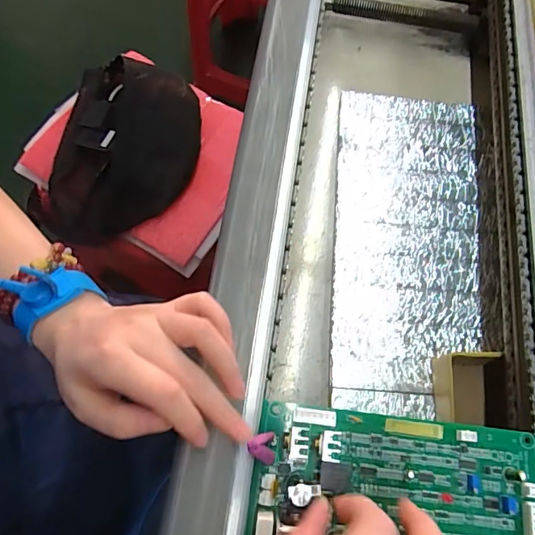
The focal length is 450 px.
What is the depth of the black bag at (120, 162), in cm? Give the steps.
Endpoints: (180, 77), (49, 236)
Physical size ≈ 29.3 cm
Apparent size = √((180 - 49)² + (236 - 77)²) = 206 px
Distance from the camera = focal length · physical size / apparent size = 450 · 29.3 / 206 = 64.0 cm
